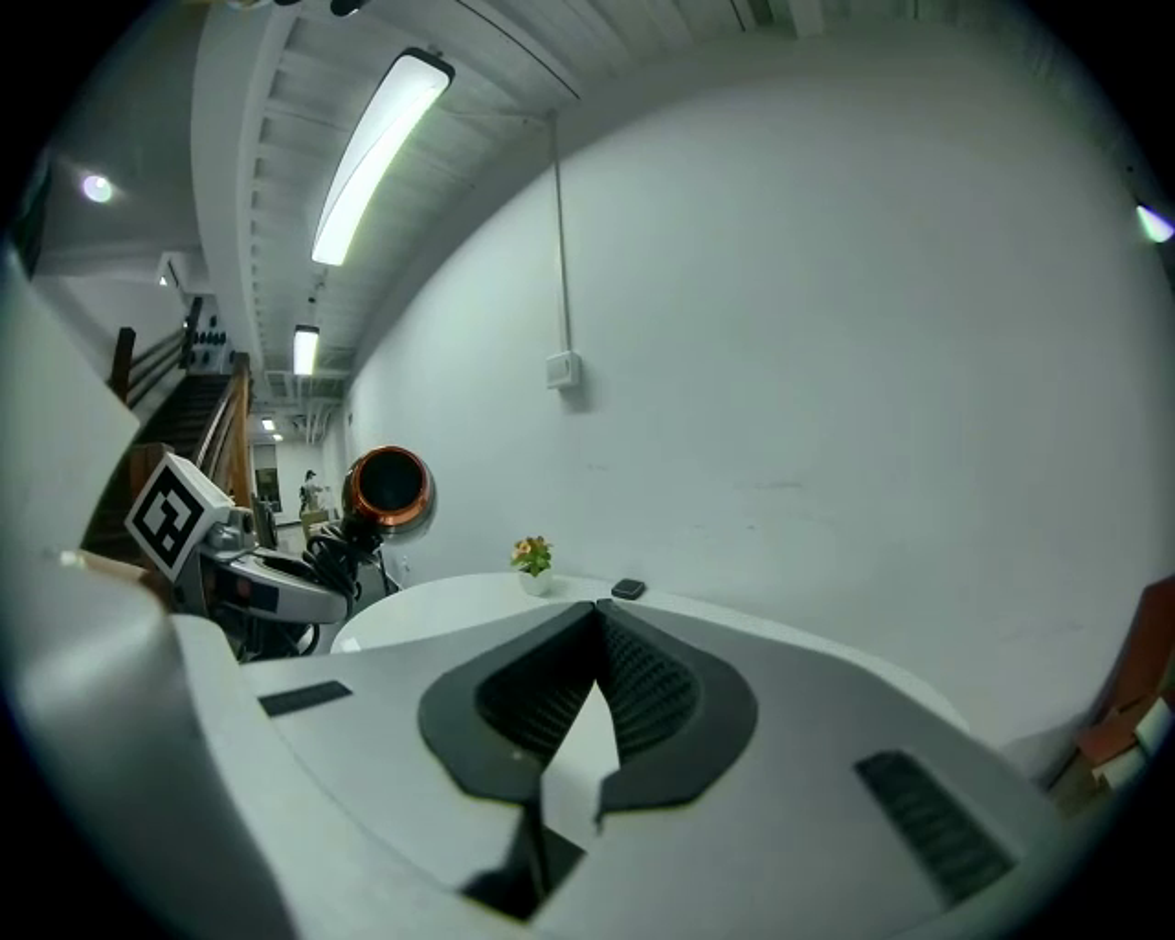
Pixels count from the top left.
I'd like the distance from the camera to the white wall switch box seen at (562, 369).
27.3 inches
